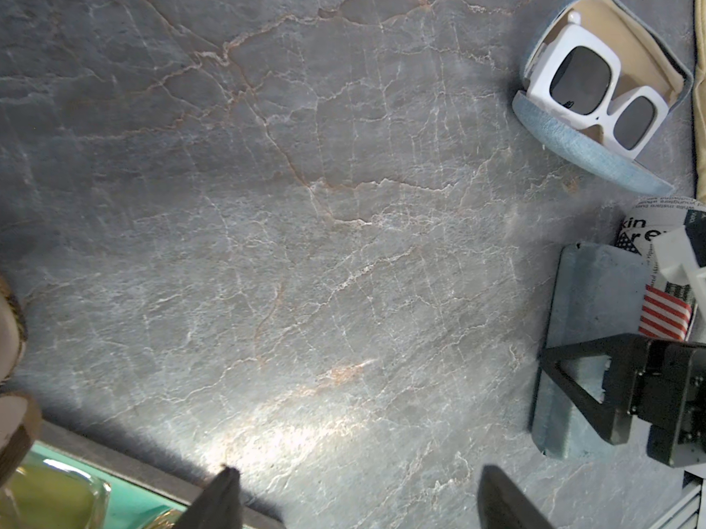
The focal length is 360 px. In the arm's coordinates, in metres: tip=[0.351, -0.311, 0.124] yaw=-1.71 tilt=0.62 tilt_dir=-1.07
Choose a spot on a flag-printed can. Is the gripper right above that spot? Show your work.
Flag-printed can: pixel (664, 313)
Spot straight below the gripper: (252, 369)
Gap right in the picture: about 0.312 m
Gap up in the picture: about 0.008 m
Picture right, in the arm's axes = (cos(yaw), sin(yaw)) = (cos(-1.71), sin(-1.71)) = (-0.139, -0.990)
Picture up, in the arm's axes = (-sin(yaw), cos(yaw)) = (0.990, -0.139)
Move = gap right * picture right + gap up * picture up = 0.312 * (-0.139, -0.990) + 0.008 * (0.990, -0.139) = (-0.035, -0.310) m
Target = tip + move = (0.351, -0.311) + (-0.035, -0.310) = (0.316, -0.621) m
Length of the move = sqrt((-0.035)^2 + (-0.310)^2) = 0.312 m
Lined up (within 0.02 m)? 0.312 >= 0.02, so no
